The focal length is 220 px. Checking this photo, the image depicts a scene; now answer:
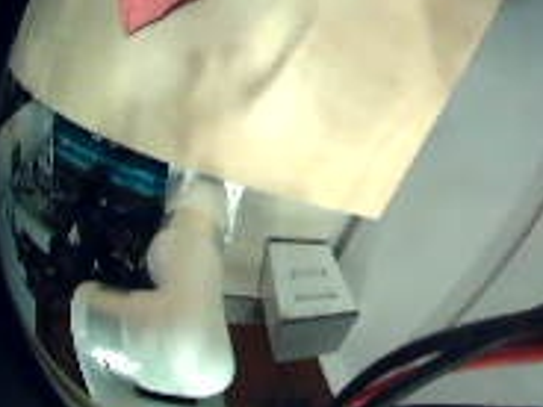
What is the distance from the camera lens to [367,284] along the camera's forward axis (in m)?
1.109

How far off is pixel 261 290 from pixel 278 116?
1505 mm

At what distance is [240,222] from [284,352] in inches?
29.68

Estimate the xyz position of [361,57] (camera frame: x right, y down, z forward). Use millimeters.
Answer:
(115, -221, 272)

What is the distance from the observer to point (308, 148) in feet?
1.172

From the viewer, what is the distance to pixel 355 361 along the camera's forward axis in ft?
3.711

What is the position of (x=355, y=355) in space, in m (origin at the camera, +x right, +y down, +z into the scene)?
(0.380, 0.907, 1.136)

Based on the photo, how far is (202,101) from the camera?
1.039 ft

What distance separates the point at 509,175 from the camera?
1.398 ft

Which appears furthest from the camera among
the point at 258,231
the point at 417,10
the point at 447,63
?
the point at 258,231

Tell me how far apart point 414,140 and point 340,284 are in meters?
1.008

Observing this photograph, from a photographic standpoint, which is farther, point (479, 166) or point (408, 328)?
point (408, 328)

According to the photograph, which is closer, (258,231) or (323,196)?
(323,196)

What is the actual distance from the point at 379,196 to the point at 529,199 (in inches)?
21.25

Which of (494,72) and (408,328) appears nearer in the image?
(494,72)

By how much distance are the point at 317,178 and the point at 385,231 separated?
0.821 m

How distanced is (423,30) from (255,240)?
1.364 m

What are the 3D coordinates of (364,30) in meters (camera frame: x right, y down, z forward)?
(0.110, -0.255, 0.250)

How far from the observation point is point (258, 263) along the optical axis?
1575 millimetres

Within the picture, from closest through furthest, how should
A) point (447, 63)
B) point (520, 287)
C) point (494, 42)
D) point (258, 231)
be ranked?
point (447, 63) → point (520, 287) → point (494, 42) → point (258, 231)

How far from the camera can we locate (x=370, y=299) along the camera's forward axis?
1.071 meters

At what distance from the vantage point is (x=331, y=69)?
11.28 inches

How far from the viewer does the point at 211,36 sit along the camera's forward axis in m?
0.268
